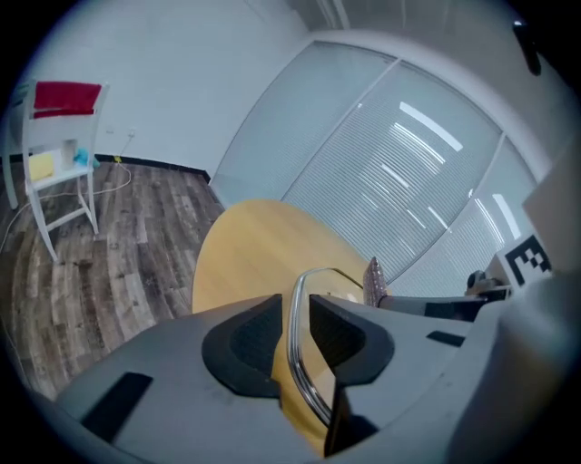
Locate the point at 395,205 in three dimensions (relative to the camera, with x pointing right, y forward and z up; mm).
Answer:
(675, 777, 163)

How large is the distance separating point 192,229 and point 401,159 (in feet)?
5.547

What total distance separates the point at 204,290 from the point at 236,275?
5.8 cm

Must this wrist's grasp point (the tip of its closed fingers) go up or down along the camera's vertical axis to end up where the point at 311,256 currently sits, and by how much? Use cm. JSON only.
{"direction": "down", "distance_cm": 2.9}

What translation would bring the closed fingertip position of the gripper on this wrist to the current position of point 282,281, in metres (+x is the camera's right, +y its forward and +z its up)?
(-0.029, 0.149, -0.049)

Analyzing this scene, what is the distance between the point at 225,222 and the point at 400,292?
1129 millimetres

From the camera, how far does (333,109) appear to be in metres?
0.893

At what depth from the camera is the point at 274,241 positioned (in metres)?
0.351

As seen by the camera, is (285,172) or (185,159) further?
(185,159)

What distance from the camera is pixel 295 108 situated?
104.6 cm

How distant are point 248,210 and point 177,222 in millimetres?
1023

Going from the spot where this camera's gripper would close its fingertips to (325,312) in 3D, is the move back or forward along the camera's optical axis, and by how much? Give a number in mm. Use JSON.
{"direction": "back", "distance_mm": 25}

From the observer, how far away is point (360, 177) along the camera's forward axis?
2.852ft

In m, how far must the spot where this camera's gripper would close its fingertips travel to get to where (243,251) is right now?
0.178

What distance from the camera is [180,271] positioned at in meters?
0.723

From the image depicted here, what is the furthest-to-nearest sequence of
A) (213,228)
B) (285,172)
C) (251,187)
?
(251,187) → (285,172) → (213,228)

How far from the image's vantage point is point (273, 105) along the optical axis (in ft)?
3.786

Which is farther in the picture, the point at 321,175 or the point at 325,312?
the point at 321,175

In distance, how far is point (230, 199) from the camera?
4.938 ft

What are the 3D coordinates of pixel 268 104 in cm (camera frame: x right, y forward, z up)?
(-27.8, 118.7, 139.2)

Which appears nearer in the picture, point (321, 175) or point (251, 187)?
point (321, 175)

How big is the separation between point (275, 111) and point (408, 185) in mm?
1389

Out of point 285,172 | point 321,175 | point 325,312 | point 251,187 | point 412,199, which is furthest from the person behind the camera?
point 251,187

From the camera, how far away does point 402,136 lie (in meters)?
0.691

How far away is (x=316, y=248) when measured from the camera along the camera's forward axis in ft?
1.598

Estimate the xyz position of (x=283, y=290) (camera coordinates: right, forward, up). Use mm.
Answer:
(-18, 240, -113)

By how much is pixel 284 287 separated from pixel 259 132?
61.90 inches
